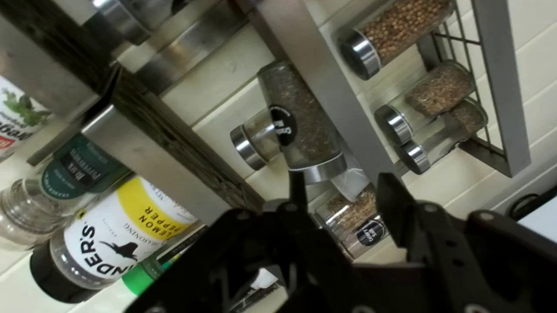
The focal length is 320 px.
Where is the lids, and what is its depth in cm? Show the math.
Location: (366, 54)
Edges: (345, 32), (374, 75)
Span in the image = √((374 - 345)² + (75 - 32)²) = 52 px
True span ≈ 4.3 cm
Distance = focal length × true span / span in the image = 320 × 4.3 / 52 = 26.5 cm
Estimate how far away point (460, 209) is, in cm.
48.3
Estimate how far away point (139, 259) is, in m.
0.258
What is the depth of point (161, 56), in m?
0.249
